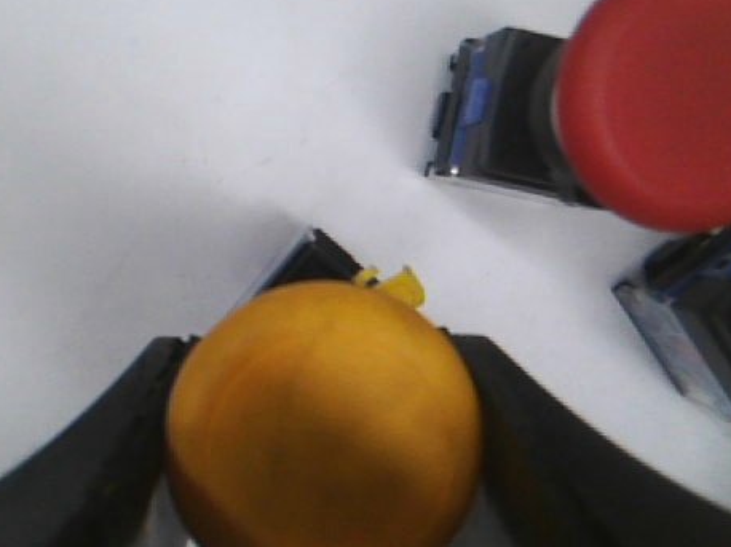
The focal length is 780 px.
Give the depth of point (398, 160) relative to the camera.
176 millimetres

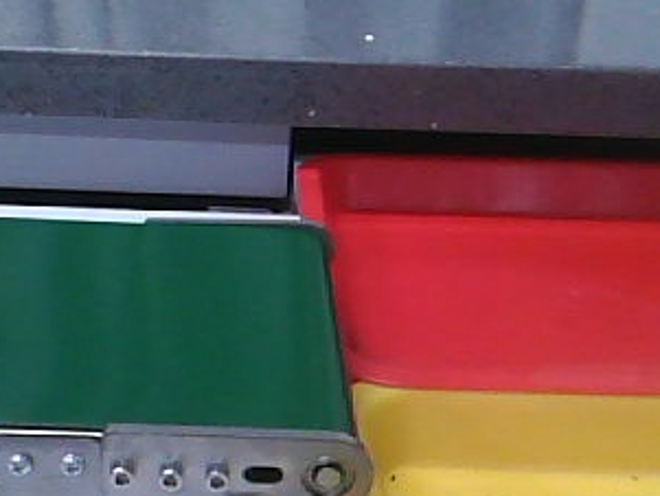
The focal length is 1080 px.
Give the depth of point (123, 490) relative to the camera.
319 millimetres

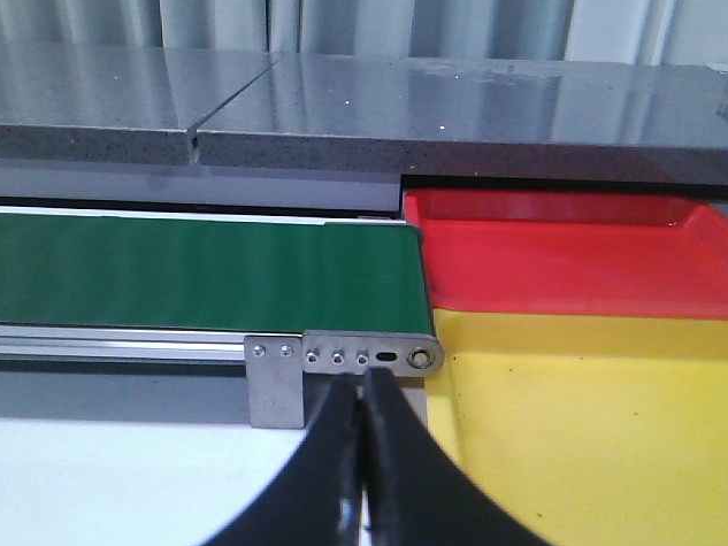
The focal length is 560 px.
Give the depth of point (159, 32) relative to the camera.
1182 millimetres

